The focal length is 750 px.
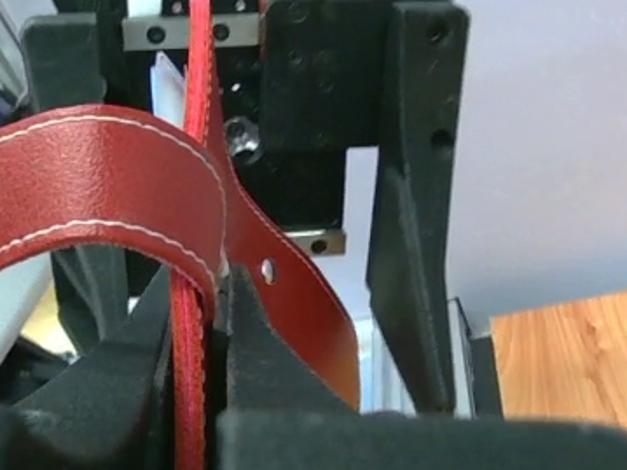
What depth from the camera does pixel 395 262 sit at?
0.23 metres

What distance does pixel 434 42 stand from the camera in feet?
0.73

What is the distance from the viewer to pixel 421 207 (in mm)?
219

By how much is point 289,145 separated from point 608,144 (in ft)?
1.69

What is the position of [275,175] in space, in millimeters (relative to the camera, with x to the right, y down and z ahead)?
(-14, -20, 256)

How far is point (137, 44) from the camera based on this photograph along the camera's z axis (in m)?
0.22

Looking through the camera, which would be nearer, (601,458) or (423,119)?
(601,458)

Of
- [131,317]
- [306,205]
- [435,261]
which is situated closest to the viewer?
[131,317]

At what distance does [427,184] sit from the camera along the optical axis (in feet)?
0.73

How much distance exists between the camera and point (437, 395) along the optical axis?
8.02 inches

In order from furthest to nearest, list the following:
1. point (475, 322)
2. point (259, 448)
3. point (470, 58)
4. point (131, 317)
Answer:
point (475, 322)
point (470, 58)
point (131, 317)
point (259, 448)

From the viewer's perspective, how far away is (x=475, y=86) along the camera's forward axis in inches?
25.83

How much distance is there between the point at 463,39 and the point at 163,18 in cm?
9.1

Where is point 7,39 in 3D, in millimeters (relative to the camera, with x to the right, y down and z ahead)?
(-275, -176, 642)

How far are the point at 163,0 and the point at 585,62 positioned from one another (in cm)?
49.5

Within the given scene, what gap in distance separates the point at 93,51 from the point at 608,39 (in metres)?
0.53

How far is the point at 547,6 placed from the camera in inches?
24.04

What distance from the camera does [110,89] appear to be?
0.21 meters

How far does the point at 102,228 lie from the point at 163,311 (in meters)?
0.02

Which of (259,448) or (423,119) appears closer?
(259,448)

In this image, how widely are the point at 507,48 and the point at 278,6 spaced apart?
17.95 inches

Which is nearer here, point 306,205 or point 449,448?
point 449,448

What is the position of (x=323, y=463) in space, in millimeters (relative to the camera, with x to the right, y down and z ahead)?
(0, 10, 34)
